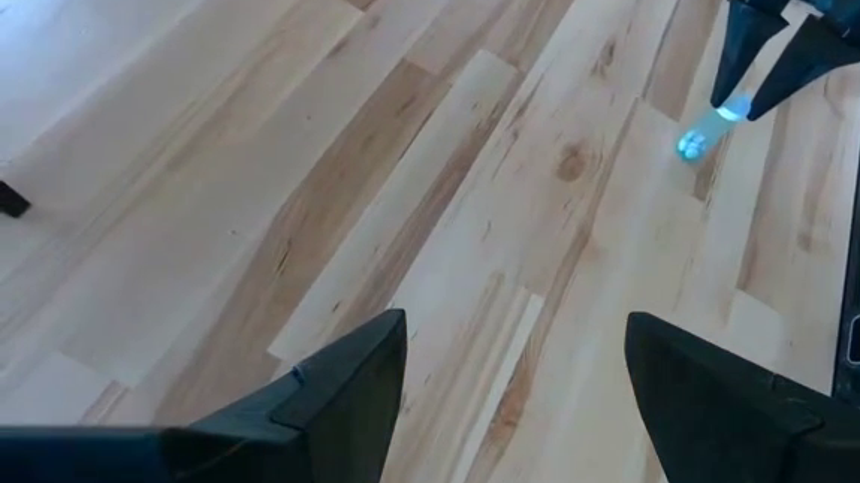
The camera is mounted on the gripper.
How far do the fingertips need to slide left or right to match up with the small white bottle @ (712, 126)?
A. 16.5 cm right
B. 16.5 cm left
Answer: A
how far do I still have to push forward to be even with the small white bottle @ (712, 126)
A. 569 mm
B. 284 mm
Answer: B
